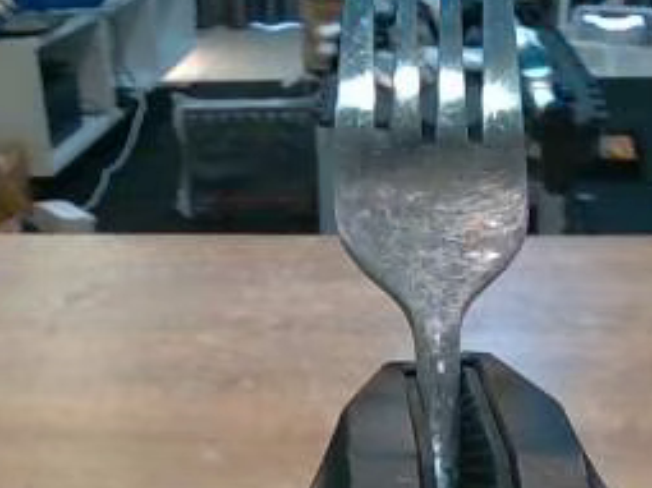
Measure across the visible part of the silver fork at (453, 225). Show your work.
True size: about 2.2 cm
Edge pixels: (339, 230), (525, 223)
Size in pixels = sqrt((525 - 339)^2 + (230 - 223)^2) = 186 px
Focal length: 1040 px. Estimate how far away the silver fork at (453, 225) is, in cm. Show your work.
Depth = focal length * true size / size in pixels = 1040 * 2.2 / 186 = 12.3 cm
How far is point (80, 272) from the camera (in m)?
0.625
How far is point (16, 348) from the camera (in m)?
0.534
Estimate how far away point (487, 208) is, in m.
0.122
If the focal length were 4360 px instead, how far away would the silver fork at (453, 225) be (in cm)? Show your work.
Depth = focal length * true size / size in pixels = 4360 * 2.2 / 186 = 51.6 cm
